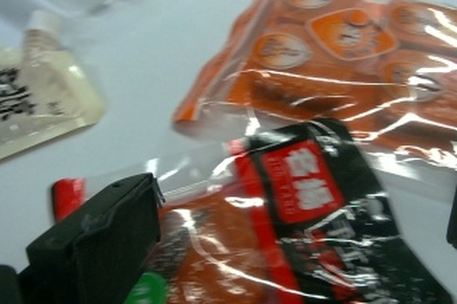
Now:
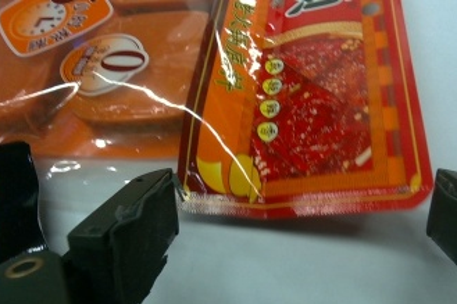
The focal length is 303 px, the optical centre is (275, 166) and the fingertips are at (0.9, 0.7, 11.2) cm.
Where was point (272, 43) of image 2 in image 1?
out of view
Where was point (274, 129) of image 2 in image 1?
out of view
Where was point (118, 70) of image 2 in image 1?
[426, 88]
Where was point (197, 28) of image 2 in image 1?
out of view
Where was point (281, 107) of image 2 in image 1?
out of view
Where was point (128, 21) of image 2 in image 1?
[410, 53]
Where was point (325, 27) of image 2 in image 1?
out of view
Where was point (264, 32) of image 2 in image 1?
out of view
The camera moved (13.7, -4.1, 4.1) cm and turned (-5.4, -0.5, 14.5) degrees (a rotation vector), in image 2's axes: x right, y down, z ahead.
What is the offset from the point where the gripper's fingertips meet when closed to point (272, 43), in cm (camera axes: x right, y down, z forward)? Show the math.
Same point in image 1: out of view, so can't triangulate
Depth ~ 14.1 cm
Right of the camera = (x - centre x) * depth / focal length = (272 - 275) * 14.1 / 303 = -0.1 cm
Down from the camera = (y - centre y) * depth / focal length = (43 - 166) * 14.1 / 303 = -5.7 cm
Offset = (right, down, depth) - fingertips = (-0.1, -5.7, 14.1) - (0.9, 0.7, 11.2) = (-1.0, -6.4, 2.9) cm
Between the fingers? no
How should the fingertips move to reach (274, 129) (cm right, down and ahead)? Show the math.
Same point in image 1: out of view, so can't triangulate
Depth ~ 11.9 cm
Right of the camera = (x - centre x) * depth / focal length = (274 - 275) * 11.9 / 303 = 0.0 cm
Down from the camera = (y - centre y) * depth / focal length = (129 - 166) * 11.9 / 303 = -1.5 cm
Offset = (right, down, depth) - fingertips = (0.0, -1.5, 11.9) - (0.9, 0.7, 11.2) = (-0.9, -2.2, 0.7) cm
Between the fingers? maybe
